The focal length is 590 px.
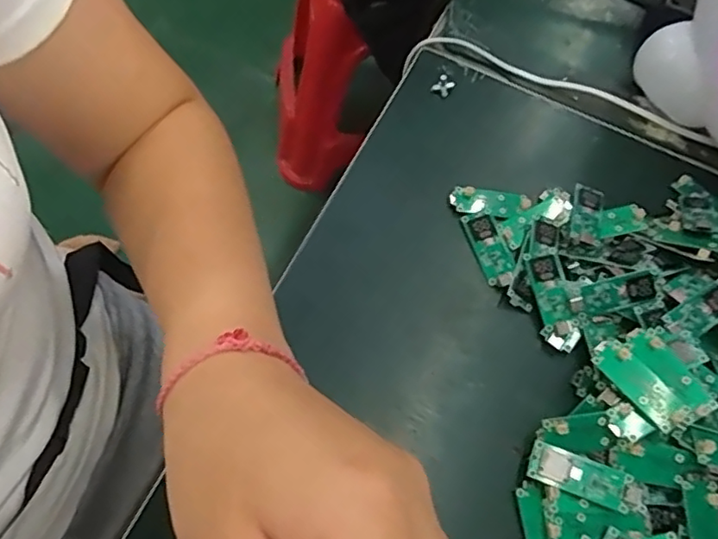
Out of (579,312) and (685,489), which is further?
(579,312)

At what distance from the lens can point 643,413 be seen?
0.998 feet

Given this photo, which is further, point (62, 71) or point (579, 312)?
point (579, 312)

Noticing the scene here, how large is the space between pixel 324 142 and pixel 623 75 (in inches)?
29.93

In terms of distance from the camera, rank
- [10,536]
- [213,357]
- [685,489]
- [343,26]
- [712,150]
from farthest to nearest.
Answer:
[343,26], [712,150], [10,536], [685,489], [213,357]

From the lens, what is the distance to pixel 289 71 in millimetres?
1277

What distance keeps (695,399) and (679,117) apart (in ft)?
0.734

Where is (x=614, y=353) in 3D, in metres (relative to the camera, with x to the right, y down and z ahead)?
(0.133, 0.044, 0.317)

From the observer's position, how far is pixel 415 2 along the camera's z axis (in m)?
0.829

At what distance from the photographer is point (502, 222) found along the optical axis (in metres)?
0.379

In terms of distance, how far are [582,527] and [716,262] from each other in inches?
6.70

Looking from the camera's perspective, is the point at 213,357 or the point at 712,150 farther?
the point at 712,150

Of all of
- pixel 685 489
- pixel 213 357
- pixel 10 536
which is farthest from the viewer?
pixel 10 536

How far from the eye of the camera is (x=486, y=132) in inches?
16.50

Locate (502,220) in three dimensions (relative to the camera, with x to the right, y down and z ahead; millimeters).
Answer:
(90, -31, 380)

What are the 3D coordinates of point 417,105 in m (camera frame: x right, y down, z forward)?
(0.041, -0.116, 0.424)

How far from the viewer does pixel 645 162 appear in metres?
0.425

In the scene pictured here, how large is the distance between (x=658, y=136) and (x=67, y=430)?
45.0 cm

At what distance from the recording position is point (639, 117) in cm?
44.1

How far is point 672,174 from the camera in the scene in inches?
16.66

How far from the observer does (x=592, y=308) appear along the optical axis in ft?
1.113

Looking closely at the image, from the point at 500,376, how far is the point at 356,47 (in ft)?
2.713

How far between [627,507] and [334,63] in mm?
931
